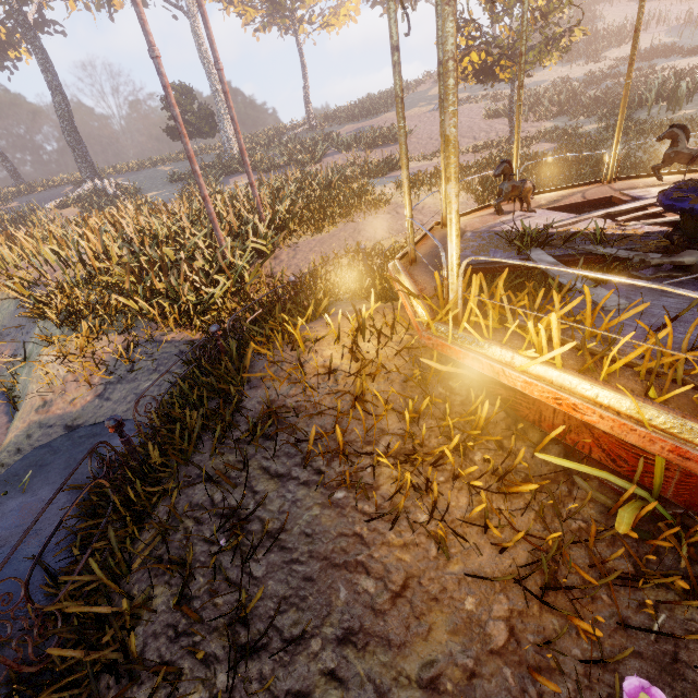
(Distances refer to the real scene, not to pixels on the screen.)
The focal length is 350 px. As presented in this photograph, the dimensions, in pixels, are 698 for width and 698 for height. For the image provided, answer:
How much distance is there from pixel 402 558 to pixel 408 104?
140ft

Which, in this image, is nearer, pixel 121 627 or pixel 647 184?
pixel 121 627

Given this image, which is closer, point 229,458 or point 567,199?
point 229,458

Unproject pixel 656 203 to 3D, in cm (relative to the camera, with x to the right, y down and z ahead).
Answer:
(497, -236, 565)

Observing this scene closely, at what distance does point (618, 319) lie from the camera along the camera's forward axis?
8.35 feet

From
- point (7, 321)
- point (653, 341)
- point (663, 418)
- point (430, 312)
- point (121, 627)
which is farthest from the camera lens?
point (7, 321)

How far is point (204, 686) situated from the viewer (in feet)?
6.67

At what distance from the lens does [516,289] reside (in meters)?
5.39

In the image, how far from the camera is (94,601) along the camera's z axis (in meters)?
2.71

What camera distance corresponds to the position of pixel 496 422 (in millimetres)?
3074

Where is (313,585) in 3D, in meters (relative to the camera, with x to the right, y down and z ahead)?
(-0.25, 1.65, 2.45)

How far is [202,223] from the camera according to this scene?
33.4 feet

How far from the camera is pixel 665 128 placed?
13.0 metres

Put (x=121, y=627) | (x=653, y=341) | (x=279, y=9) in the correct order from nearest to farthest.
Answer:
1. (x=653, y=341)
2. (x=121, y=627)
3. (x=279, y=9)

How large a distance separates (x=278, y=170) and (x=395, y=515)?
26.4m

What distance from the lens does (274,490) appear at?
10.1ft

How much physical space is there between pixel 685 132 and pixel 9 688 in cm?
1080

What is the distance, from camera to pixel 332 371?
3.91 m

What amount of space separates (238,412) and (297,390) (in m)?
0.73

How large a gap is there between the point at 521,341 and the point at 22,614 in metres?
5.37

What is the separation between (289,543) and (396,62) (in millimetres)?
4841

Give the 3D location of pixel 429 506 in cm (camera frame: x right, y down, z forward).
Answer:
(65, 127, 281)

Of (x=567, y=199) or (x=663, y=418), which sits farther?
(x=567, y=199)
